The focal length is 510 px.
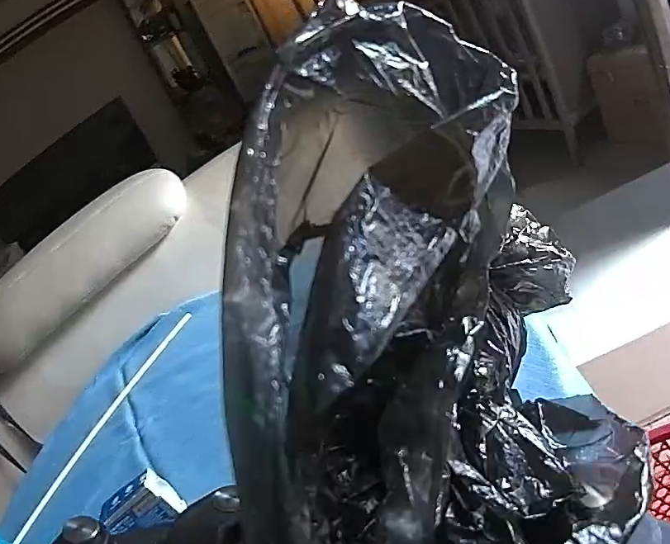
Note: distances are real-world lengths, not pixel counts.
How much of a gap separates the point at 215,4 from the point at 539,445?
4.823 metres

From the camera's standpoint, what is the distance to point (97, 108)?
410.3 cm

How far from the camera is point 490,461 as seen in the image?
0.262 ft

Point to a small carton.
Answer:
(135, 500)

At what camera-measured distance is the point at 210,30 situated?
4.141 meters

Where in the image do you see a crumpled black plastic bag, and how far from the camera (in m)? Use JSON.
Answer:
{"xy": [408, 352], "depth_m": 0.079}

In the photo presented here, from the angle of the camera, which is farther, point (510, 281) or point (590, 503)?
point (510, 281)

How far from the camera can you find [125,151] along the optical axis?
4253mm

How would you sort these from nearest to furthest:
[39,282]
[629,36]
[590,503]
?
[590,503] < [39,282] < [629,36]

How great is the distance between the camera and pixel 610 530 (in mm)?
66

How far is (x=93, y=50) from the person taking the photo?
13.055 ft

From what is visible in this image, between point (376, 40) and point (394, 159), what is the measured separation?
0.026 m

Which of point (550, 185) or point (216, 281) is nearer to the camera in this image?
point (216, 281)

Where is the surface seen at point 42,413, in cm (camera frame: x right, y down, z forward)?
(-58.5, 27.1, 85.3)

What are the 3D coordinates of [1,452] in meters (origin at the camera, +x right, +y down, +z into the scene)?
(-0.688, 0.355, 0.815)

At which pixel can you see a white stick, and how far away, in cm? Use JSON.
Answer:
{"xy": [111, 409], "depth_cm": 71.2}

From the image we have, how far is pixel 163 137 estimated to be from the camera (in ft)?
14.513

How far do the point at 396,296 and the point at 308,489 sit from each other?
0.107ft

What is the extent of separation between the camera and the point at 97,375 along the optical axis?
2.811 feet

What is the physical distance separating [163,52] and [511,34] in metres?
3.653
